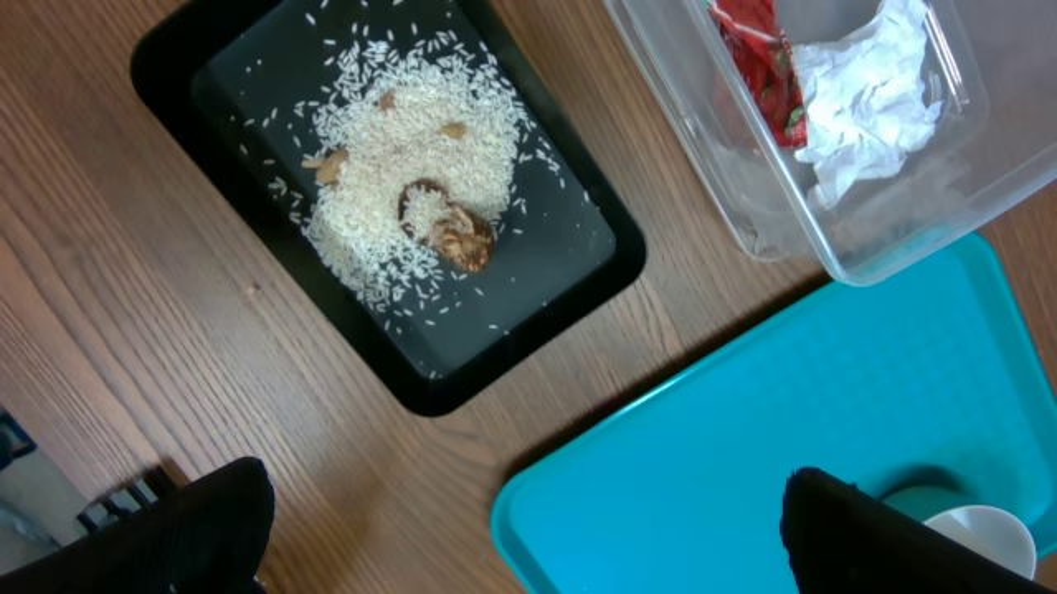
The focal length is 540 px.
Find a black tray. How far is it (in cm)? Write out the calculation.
Pixel: (567, 264)
Endpoints: (270, 247), (522, 58)
Size in the image = √((522 - 270)² + (247 - 58)²) = 315 px
Real size ≈ 19.8 cm
Depth = focal length × real size / size in the image = 540 × 19.8 / 315 = 33.9 cm
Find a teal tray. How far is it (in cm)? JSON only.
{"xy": [882, 385], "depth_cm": 40.5}
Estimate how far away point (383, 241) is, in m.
0.350
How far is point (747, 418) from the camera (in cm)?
40.1
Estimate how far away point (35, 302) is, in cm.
34.3
